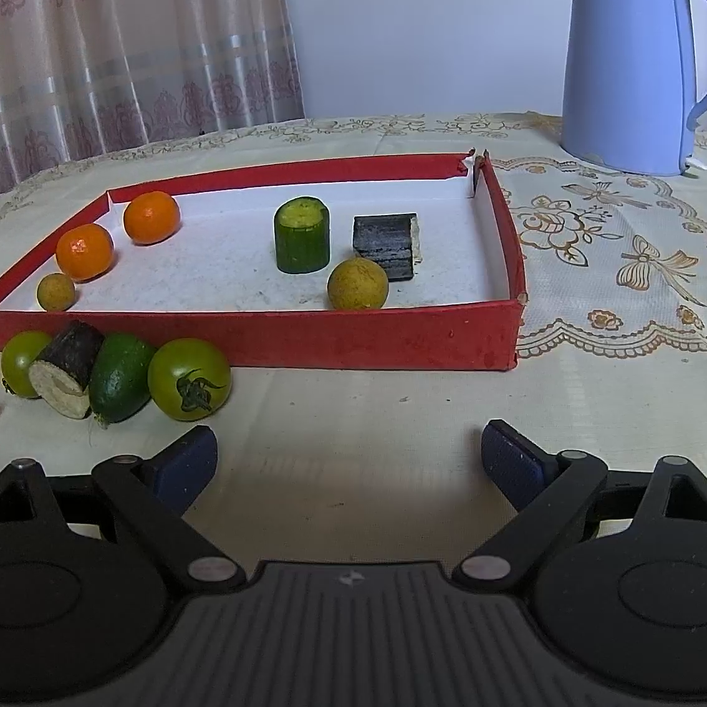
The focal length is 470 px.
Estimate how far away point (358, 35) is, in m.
1.08
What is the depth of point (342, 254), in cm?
28.1
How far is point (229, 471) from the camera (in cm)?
16.1
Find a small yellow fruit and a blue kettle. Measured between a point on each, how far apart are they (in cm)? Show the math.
Small yellow fruit: at (359, 283), depth ≈ 21.3 cm
Blue kettle: at (633, 111), depth ≈ 35.6 cm
Difference across the image ≈ 32.4 cm
Depth difference = 35.6 - 21.3 = 14.3 cm
Total distance = √(difference across the image² + depth difference²) = √(32.4² + 14.3²) = 35.4 cm
